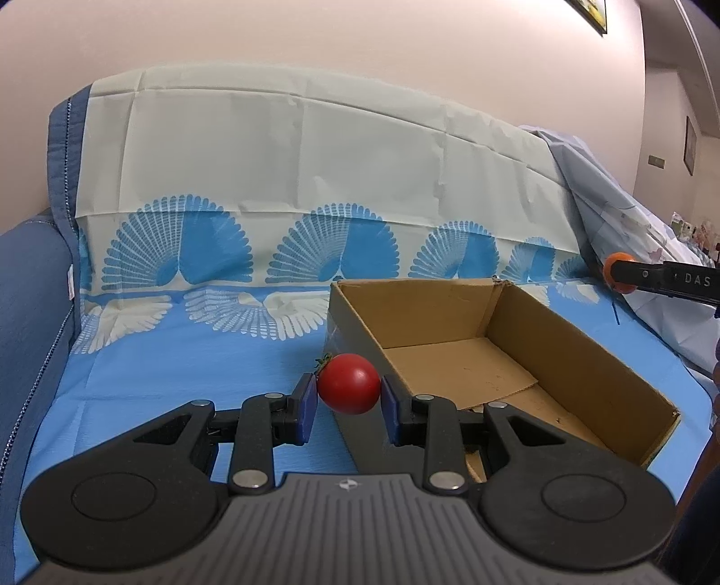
Q: What depth does the camera see the spot at pixel <225, 429> at? A rough figure will do. Tell me briefly.
A: 9 cm.
Q: Camera-to-spot at pixel <265, 173> range? A rough figure will do. Tell me briefly.
A: Estimated at 53 cm.
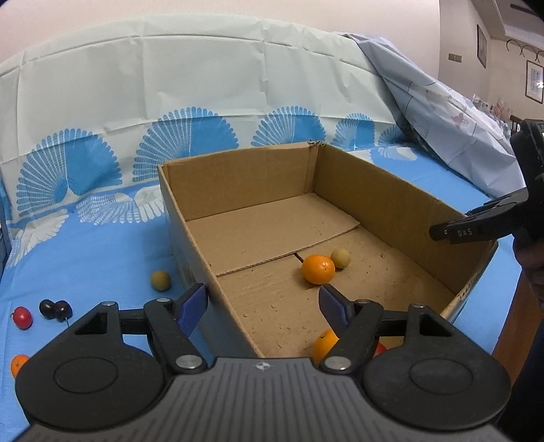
Q: What depth does the camera see the spot at pixel <227, 143> at? A rough figure will do. Tell me briefly.
A: 61 cm.
Q: Camera-to-spot at pixel <293, 239> range? A rough figure will do. Tell me briefly.
A: Estimated at 36 cm.
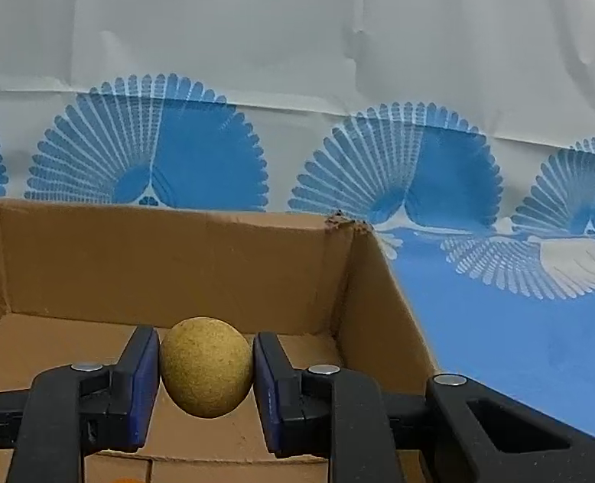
Q: What depth does the camera see the spot at pixel <225, 474> at? A rough figure will do. Tell me briefly.
A: 32 cm.
Q: Camera-to-spot at pixel <266, 260> range? A rough figure will do. Tell me briefly.
A: Estimated at 41 cm.
